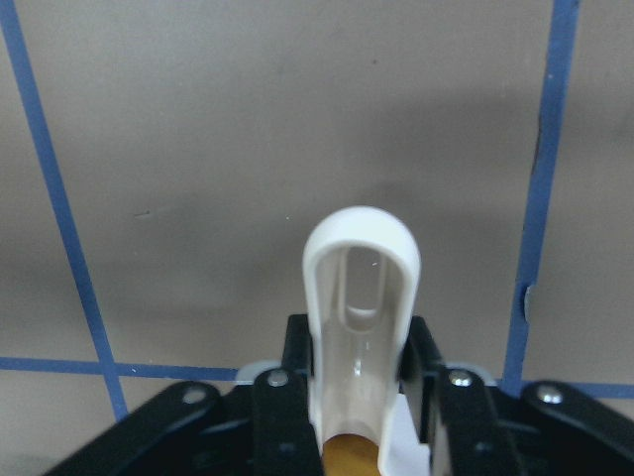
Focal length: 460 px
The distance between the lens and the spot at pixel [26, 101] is 22.3 cm.
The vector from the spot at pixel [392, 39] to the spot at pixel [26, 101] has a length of 17.8 cm.
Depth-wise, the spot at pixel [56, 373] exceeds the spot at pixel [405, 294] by 15.7 cm.
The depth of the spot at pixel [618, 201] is 20.4 cm.
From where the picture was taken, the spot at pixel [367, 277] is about 24.1 cm away.
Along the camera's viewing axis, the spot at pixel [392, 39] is 19.2 cm out.
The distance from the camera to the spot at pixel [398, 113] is 20.3 cm.
